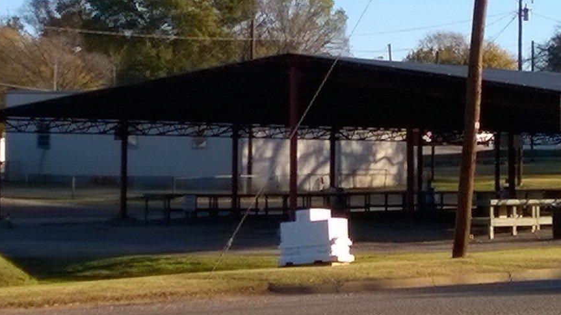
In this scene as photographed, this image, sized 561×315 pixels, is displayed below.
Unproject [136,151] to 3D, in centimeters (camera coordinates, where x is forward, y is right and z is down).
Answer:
(6542, -715, -27)

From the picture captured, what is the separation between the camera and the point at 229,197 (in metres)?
49.7

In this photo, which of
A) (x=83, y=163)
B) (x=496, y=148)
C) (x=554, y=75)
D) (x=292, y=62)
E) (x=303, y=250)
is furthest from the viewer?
(x=83, y=163)

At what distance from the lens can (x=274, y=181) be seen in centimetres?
6429

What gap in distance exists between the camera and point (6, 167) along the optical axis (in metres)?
69.6

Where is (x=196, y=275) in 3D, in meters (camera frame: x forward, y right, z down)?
(22.04, -1.40, 1.96)

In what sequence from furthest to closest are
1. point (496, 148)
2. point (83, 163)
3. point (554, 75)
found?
point (83, 163) → point (496, 148) → point (554, 75)

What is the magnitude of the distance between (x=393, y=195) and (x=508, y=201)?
24.8 m

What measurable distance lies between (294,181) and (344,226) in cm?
888

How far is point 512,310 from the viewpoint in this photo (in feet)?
51.6

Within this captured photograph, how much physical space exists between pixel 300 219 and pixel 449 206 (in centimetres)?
3061

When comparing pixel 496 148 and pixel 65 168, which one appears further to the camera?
pixel 65 168

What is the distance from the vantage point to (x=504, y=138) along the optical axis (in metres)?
62.9

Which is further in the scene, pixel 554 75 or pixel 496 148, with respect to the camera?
pixel 496 148

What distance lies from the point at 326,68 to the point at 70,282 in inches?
526

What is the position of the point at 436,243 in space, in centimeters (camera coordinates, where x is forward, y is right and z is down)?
(3278, 386, 212)

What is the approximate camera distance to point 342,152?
224 feet

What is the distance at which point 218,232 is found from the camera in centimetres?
3883

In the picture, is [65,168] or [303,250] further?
[65,168]

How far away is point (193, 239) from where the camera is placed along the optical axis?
3632 centimetres

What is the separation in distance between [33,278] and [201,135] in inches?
993

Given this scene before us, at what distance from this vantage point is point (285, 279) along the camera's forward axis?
2104 centimetres

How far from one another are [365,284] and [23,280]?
7859mm
